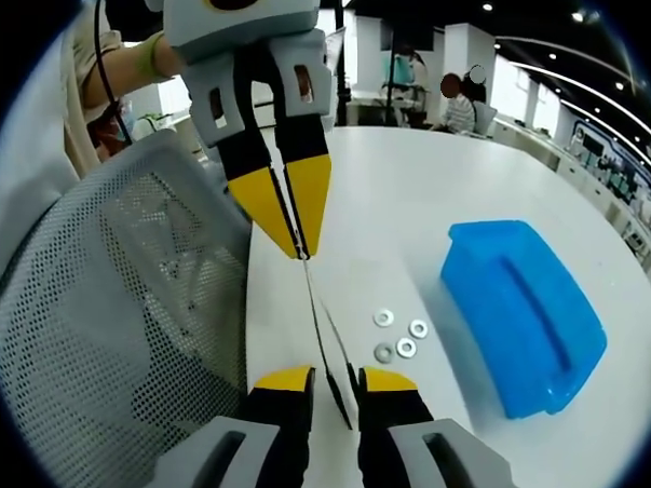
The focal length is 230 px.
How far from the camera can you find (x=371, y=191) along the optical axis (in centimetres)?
31.9

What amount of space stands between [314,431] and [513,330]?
0.142m

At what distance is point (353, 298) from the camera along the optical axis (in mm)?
184

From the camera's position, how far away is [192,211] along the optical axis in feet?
0.641

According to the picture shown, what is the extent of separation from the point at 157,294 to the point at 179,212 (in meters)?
0.081

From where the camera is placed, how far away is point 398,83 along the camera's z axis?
1.427 meters

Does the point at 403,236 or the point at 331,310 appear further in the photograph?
the point at 403,236

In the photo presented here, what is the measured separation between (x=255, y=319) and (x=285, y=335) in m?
0.030

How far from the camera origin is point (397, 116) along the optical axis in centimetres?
198.2

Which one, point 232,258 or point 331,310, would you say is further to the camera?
point 232,258

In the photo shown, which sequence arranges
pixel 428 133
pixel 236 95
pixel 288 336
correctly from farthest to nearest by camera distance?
pixel 428 133, pixel 288 336, pixel 236 95

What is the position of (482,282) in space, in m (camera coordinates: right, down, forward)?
(0.113, 0.026, 0.135)

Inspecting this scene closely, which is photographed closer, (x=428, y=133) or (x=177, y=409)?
(x=177, y=409)

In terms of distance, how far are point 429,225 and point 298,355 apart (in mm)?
211

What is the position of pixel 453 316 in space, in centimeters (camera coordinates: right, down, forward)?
(10.8, 6.0, 16.3)

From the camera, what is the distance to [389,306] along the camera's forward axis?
0.176 m

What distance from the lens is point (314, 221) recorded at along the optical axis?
105 mm

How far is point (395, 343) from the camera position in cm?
15.1

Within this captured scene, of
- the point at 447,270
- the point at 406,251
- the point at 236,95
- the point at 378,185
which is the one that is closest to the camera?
the point at 236,95

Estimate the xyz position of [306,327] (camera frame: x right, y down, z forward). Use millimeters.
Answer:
(-15, 63, 164)

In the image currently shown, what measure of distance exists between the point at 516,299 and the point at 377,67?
4.707m

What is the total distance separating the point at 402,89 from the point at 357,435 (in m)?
2.024

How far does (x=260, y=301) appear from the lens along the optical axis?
0.183 meters
